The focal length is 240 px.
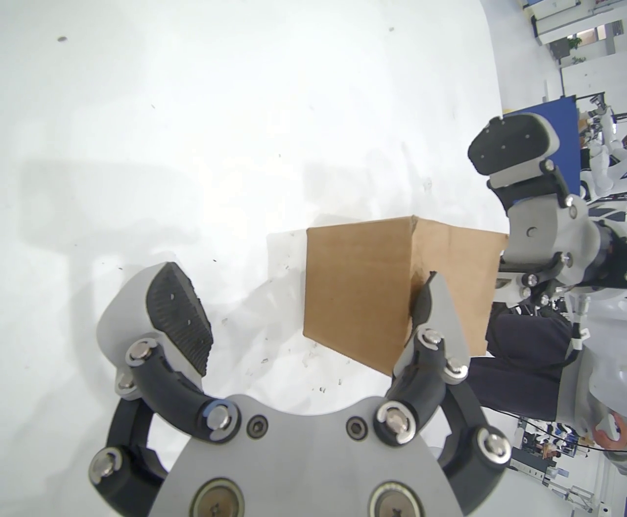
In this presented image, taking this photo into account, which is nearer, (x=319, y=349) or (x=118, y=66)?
(x=118, y=66)

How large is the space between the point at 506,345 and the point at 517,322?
9.9 cm

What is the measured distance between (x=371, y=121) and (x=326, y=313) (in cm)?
17.8

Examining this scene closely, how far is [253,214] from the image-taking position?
0.145m

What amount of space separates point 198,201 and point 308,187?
0.257ft

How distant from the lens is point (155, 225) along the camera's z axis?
0.113 m

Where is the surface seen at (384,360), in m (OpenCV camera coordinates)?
(0.041, 0.050, 0.120)

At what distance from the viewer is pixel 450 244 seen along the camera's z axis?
121 millimetres

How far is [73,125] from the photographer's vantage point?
0.090m

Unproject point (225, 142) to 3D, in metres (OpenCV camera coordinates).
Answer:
(-0.045, -0.069, 0.131)

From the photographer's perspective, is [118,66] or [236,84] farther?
[236,84]

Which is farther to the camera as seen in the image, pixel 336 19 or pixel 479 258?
pixel 336 19

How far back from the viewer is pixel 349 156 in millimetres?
196

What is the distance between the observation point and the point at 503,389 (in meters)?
0.783

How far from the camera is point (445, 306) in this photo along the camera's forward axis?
0.097 m

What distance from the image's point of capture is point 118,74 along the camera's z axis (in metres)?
0.098

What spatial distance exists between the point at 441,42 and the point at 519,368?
39.85 inches
